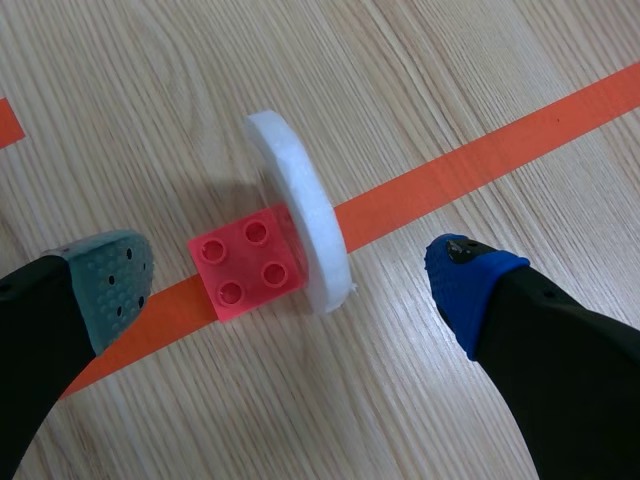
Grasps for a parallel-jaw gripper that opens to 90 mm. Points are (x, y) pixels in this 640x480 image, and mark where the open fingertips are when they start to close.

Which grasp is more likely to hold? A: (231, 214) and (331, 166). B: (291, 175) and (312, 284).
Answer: A

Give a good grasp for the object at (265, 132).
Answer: [[245, 246], [349, 204]]

